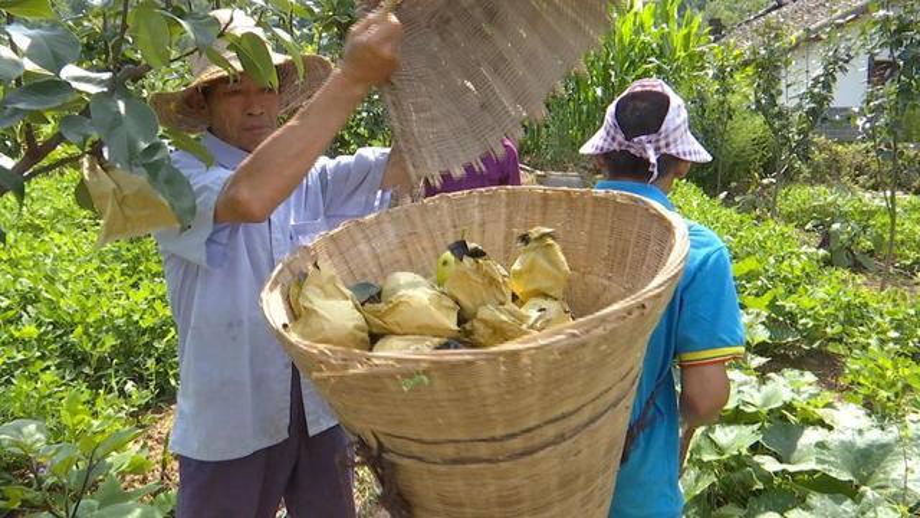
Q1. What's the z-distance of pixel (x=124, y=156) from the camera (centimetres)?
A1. 149.1 cm

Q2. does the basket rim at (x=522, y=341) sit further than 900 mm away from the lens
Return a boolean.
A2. True

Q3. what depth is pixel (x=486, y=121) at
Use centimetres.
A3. 218.0 cm

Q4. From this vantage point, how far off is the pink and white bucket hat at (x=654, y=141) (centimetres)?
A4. 213.7 cm

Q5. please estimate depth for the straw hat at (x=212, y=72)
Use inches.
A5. 86.2 in

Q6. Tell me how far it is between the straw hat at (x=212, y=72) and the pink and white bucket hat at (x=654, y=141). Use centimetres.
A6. 86.6 cm

